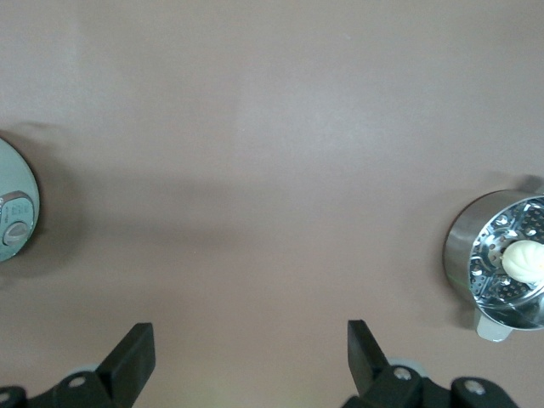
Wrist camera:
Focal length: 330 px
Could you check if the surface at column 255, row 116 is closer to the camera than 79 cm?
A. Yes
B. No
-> A.
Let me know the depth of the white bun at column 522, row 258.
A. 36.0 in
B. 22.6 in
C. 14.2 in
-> B.
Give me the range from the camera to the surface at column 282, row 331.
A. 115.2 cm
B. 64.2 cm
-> B.
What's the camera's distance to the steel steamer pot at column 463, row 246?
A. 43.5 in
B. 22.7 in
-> B.
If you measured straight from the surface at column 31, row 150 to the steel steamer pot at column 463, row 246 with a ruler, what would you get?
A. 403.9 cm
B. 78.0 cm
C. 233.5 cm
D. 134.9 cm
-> B.
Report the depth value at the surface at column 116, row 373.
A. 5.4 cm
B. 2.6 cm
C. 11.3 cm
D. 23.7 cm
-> C.
